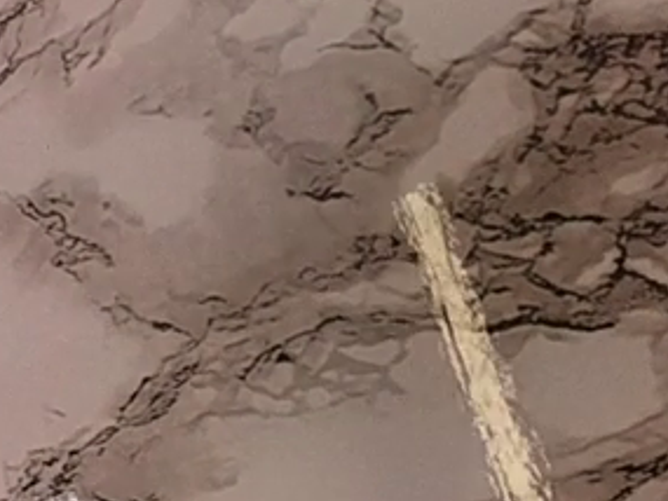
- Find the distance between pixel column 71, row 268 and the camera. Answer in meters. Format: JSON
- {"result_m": 0.222}
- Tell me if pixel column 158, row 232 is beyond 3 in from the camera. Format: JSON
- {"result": true}
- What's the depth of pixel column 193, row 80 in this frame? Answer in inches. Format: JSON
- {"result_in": 8.6}
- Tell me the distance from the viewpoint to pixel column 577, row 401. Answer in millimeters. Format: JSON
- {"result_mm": 164}
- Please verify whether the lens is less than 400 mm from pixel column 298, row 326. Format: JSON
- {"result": true}
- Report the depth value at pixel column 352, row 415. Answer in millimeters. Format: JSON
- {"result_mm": 182}
